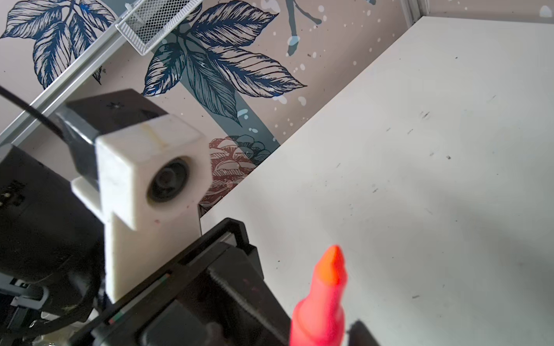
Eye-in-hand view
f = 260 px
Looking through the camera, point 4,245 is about 14 cm away.
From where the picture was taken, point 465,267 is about 28 cm away.
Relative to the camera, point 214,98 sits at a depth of 62 cm.
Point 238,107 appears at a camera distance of 64 cm.
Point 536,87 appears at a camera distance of 35 cm.
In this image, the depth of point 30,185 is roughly 15 cm.
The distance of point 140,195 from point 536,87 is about 50 cm.
